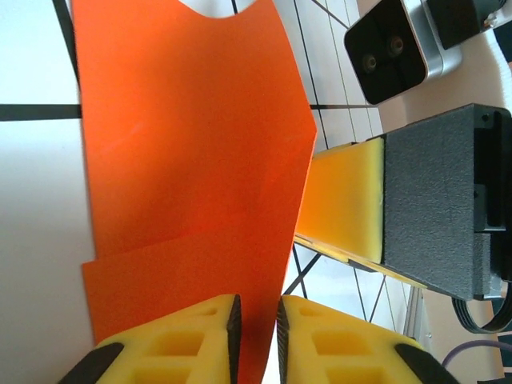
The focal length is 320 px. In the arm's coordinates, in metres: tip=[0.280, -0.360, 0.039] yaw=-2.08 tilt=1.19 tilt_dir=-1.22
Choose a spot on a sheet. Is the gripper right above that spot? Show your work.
Sheet: pixel (185, 153)
Spot straight below the gripper: (259, 309)
Offset right in the picture ≈ -0.007 m
Offset up in the picture ≈ 0.056 m
Picture right, in the arm's axes = (cos(yaw), sin(yaw)) = (cos(-2.08), sin(-2.08)) = (-0.487, -0.873)
Picture up, in the arm's axes = (-sin(yaw), cos(yaw)) = (0.873, -0.487)
Move = offset right * picture right + offset up * picture up = -0.007 * (-0.487, -0.873) + 0.056 * (0.873, -0.487) = (0.052, -0.021) m
Goal = tip + move = (0.280, -0.360) + (0.052, -0.021) = (0.332, -0.381) m
Length of the move = sqrt(0.052^2 + (-0.021)^2) = 0.056 m
Lined up (within 0.02 m)? 0.056 >= 0.02, so no
